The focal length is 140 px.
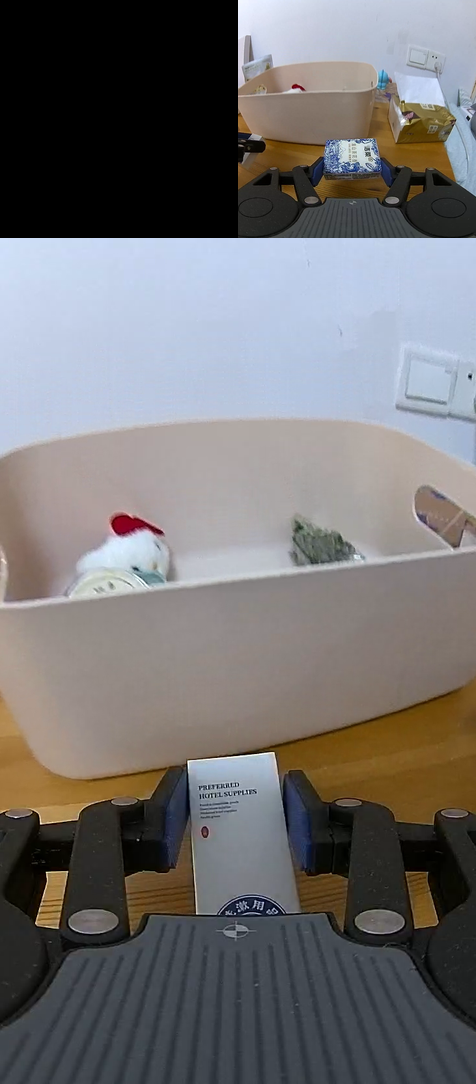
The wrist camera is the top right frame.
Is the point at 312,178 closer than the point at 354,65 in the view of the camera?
Yes

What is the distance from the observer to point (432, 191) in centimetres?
5.7

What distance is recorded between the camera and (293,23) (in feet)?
1.455

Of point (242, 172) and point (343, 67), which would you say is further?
point (343, 67)

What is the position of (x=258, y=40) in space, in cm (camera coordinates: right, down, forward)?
(-49.4, -41.6, 48.1)

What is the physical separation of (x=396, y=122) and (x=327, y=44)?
1.450ft

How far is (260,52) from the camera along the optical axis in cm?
52.0

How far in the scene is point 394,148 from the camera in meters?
0.252

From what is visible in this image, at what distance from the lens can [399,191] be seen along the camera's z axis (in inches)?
2.47

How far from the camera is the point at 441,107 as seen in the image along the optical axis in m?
0.261

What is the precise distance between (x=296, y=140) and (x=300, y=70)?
211 millimetres

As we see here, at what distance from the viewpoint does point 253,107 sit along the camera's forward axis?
0.608 feet

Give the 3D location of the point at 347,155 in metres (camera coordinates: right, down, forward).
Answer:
(-0.009, 0.035, 0.127)

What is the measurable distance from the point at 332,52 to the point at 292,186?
0.513 m

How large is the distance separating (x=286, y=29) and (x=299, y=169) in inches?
25.26

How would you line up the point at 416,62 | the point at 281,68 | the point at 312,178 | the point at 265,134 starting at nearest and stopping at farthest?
the point at 312,178 → the point at 265,134 → the point at 281,68 → the point at 416,62

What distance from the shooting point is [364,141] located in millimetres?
140

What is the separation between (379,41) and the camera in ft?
1.542

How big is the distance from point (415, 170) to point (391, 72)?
0.434 meters

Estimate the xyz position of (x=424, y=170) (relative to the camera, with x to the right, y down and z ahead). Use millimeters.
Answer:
(121, 90, 210)

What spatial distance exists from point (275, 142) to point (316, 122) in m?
0.123

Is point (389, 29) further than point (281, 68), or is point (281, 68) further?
point (389, 29)

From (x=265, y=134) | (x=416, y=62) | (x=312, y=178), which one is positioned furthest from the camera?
(x=416, y=62)
